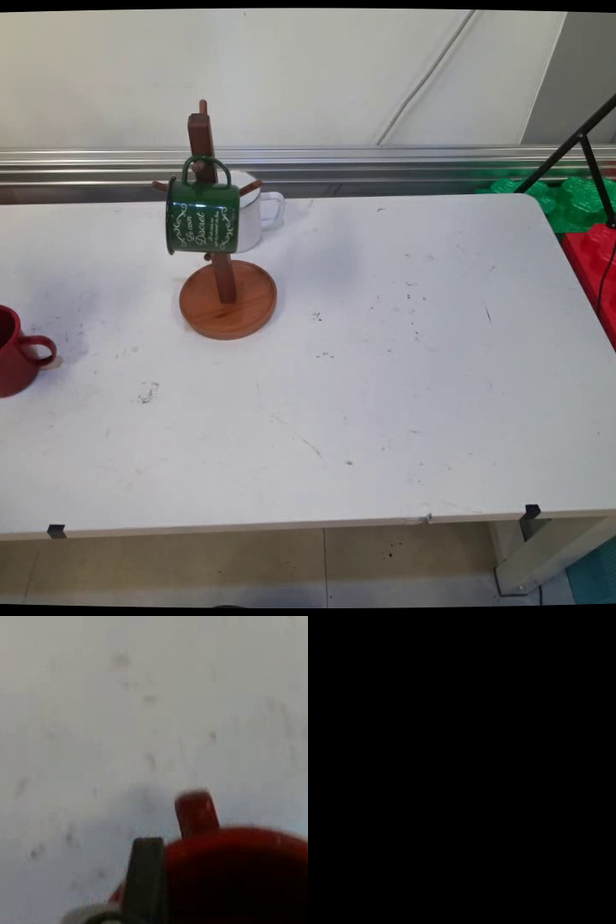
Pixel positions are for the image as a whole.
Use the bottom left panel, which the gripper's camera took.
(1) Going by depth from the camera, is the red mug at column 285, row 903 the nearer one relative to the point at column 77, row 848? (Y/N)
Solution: Y
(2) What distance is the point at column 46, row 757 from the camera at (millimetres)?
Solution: 388 mm
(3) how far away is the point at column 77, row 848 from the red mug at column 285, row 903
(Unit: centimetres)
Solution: 10 cm
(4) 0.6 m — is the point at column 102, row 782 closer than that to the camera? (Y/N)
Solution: Y
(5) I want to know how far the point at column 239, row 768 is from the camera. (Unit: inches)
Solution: 15 in
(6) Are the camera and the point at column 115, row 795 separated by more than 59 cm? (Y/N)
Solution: N
